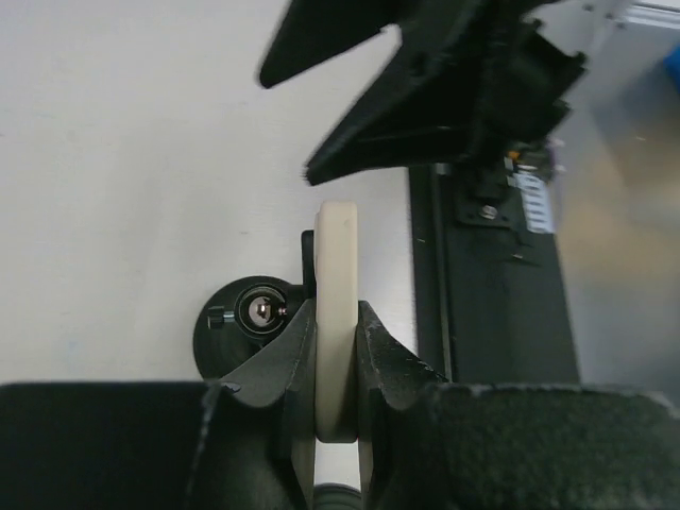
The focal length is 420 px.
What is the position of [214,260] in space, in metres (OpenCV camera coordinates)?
(-0.120, -0.001, 0.388)

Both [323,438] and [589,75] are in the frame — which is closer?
[323,438]

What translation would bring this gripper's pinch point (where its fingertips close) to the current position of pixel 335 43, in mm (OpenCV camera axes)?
(-2, -134, 72)

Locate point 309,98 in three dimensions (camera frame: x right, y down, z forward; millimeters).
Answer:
(-37, -184, 469)

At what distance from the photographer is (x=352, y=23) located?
215mm

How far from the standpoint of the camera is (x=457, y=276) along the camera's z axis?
1.379 feet

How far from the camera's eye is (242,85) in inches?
18.09

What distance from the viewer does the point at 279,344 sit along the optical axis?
10.0 centimetres

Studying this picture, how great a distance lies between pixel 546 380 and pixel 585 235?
17.9cm

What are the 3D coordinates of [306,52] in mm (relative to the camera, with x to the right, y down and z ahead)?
(-19, -111, 219)

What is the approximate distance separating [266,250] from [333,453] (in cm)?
19.1

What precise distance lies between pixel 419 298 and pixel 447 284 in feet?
0.11

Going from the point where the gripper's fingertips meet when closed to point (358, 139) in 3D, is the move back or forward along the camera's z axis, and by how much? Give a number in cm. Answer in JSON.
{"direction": "forward", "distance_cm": 3.2}

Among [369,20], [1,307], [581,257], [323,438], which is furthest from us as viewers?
[581,257]

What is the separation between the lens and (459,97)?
0.554ft

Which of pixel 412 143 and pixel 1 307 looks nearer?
pixel 412 143

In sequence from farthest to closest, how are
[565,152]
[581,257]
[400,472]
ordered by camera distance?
1. [565,152]
2. [581,257]
3. [400,472]

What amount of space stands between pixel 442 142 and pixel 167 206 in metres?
0.30

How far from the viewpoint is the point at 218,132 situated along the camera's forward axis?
0.43m

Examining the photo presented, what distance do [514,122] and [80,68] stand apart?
1.445 ft

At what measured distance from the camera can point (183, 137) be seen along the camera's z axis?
42.6 centimetres

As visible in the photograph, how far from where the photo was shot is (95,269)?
36.7cm

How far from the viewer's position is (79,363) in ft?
1.11

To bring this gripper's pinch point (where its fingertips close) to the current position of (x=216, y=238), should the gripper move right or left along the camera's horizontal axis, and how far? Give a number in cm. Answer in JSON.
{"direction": "left", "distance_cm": 11.8}

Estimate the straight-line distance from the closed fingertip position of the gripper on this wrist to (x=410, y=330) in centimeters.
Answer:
26.2

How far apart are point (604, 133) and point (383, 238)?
340mm

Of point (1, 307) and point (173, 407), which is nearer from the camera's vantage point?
point (173, 407)
